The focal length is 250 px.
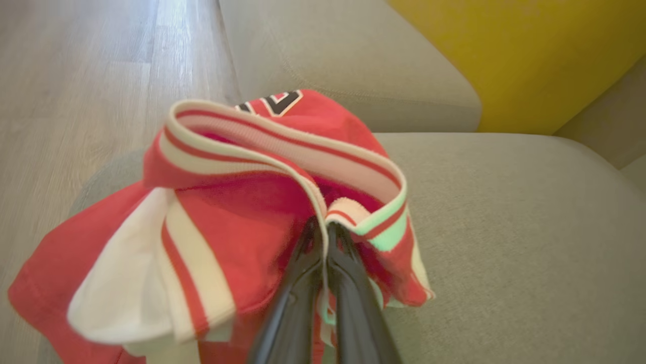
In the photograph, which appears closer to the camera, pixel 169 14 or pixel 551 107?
pixel 551 107

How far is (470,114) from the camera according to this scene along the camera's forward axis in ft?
2.088

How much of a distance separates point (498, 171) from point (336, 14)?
609 millimetres

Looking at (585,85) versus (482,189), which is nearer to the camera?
(482,189)

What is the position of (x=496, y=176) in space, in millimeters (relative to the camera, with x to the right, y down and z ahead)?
(275, -8, 392)

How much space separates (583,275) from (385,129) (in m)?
0.374

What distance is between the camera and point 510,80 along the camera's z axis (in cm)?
62.3

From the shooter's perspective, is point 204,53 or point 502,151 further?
point 204,53

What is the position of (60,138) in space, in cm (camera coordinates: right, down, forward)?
(-67.6, -10.9, 62.5)

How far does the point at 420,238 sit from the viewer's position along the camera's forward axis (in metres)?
0.264

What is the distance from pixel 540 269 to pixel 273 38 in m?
0.610

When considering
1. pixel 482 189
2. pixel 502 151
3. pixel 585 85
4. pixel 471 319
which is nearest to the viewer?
pixel 471 319

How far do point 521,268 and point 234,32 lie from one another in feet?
3.187

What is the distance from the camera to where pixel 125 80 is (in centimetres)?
82.7

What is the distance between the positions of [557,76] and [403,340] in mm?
718

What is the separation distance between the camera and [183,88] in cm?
88.0

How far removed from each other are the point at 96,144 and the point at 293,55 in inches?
22.68

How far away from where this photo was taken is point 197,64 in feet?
3.280

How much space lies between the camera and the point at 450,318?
21.4 cm

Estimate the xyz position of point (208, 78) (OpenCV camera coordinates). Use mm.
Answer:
(-438, -394, 961)

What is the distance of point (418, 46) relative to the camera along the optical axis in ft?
2.463

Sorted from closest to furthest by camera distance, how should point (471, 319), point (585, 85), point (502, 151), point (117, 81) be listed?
point (471, 319) → point (502, 151) → point (585, 85) → point (117, 81)

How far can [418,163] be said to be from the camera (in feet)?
1.163
